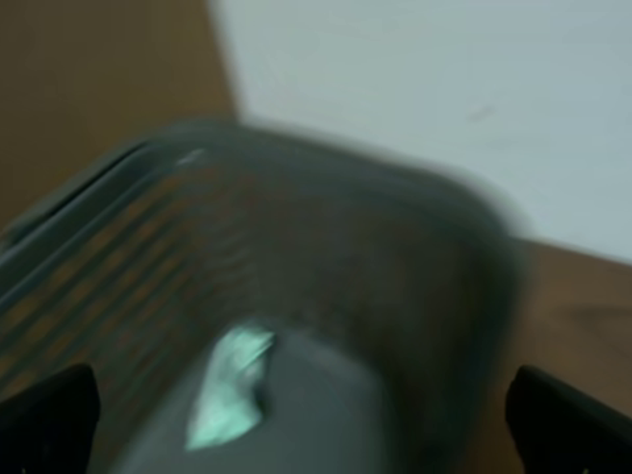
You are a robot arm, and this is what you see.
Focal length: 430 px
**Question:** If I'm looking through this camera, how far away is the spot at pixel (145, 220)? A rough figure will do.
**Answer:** Approx. 14 in

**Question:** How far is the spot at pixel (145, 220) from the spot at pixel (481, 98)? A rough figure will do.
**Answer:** Approx. 15 in

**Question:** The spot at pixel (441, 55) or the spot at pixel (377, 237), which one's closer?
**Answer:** The spot at pixel (377, 237)

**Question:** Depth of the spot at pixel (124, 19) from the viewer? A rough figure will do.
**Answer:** Approx. 19 in

